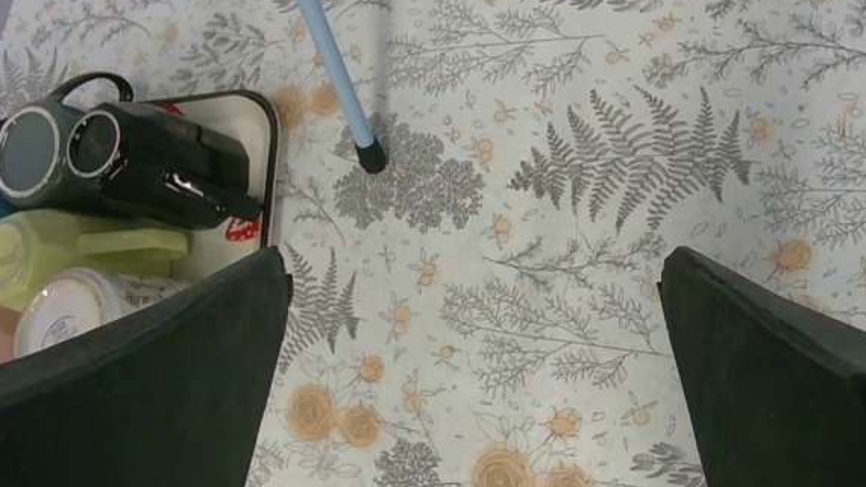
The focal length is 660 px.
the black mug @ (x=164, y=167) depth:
0.451 metres.
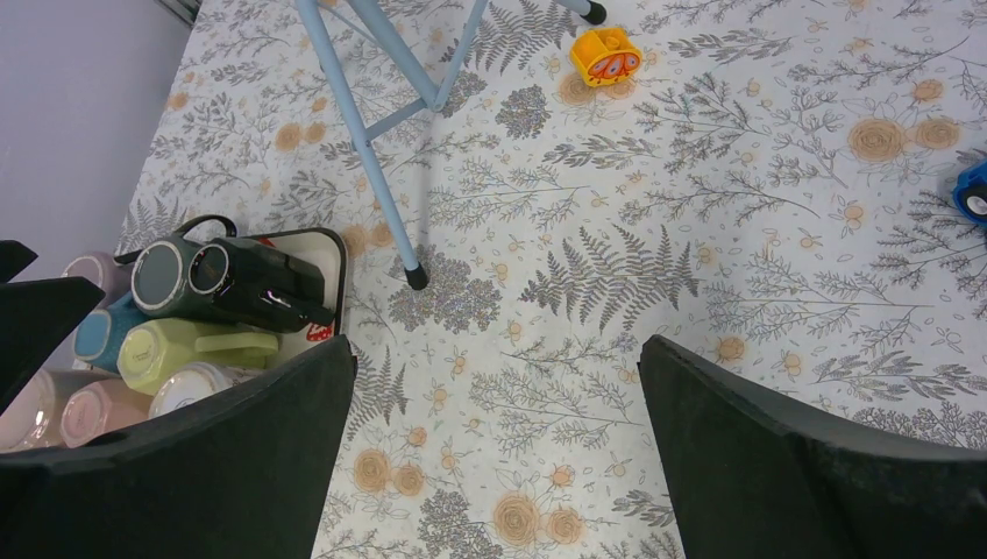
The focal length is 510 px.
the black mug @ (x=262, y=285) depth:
0.462 metres.
